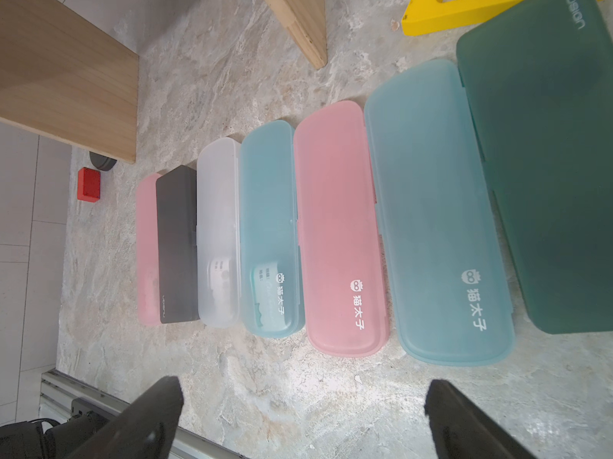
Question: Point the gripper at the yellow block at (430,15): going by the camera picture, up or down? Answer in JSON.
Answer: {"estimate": "up"}

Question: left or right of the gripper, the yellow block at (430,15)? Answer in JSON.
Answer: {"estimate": "right"}

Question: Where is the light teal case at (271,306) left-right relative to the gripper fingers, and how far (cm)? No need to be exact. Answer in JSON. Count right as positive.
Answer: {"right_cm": -4}

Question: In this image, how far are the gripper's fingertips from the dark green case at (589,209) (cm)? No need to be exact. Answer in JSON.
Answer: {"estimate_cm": 19}

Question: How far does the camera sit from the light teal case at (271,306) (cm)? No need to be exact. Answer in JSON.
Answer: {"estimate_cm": 27}

